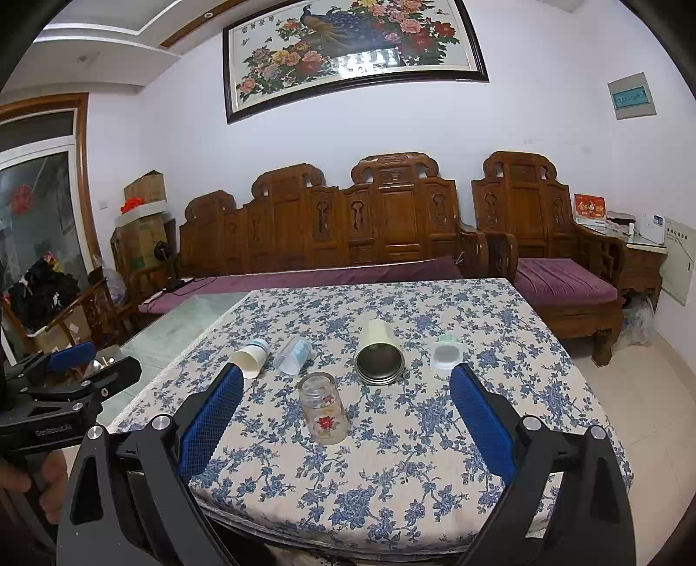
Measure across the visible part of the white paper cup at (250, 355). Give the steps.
Physical size ≈ 6.0 cm
Opposite edges: (243, 346), (262, 368)
Size in pixels = sqrt((262 - 243)^2 + (368 - 346)^2) = 29 px
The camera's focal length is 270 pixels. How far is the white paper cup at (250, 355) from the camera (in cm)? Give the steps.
Depth = focal length * physical size / size in pixels = 270 * 6.0 / 29 = 55.9 cm
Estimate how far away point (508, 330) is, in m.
0.561
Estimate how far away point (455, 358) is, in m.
0.471
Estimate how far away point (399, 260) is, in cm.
154.0
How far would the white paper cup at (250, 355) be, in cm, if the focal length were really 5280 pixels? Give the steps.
Depth = focal length * physical size / size in pixels = 5280 * 6.0 / 29 = 1092.4 cm
